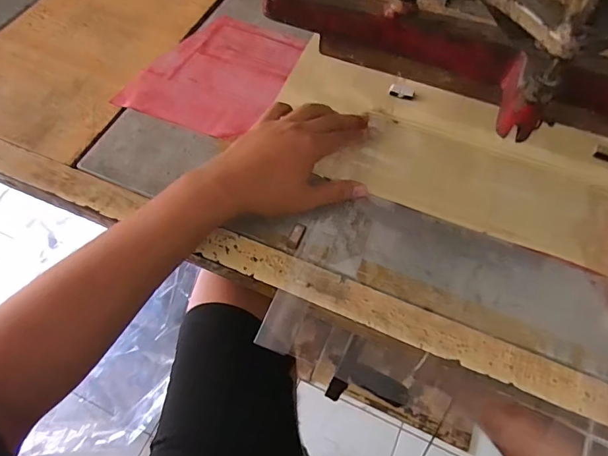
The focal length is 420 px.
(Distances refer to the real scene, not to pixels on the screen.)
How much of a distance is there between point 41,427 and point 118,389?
218 mm

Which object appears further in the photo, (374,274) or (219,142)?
(219,142)

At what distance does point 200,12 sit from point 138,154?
10.03 inches

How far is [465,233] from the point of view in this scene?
15.61 inches

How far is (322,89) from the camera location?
1.583 ft

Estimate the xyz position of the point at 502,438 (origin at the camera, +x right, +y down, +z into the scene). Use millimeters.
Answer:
(248, 264, 520)

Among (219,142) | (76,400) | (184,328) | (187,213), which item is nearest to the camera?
(187,213)

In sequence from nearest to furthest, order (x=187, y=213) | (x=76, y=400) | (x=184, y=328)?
(x=187, y=213), (x=184, y=328), (x=76, y=400)

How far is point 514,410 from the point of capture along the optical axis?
1.640 feet

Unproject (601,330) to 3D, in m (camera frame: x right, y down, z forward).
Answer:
(0.252, 0.087, 0.356)

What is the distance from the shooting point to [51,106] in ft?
1.524

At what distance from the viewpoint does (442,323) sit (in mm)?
358

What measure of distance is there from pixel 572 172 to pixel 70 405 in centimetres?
123.8

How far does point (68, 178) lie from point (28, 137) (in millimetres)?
73

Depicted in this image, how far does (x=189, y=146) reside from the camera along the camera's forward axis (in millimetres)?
443

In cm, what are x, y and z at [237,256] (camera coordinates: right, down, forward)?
(-6.2, 2.6, 38.3)

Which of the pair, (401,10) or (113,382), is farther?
(113,382)

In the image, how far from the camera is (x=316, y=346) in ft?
3.927

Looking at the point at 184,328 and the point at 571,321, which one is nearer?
the point at 571,321

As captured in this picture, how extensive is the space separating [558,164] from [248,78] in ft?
1.180

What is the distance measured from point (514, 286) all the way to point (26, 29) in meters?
0.649

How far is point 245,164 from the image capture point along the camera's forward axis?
35.9 cm

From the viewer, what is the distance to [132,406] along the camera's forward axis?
1.107 metres
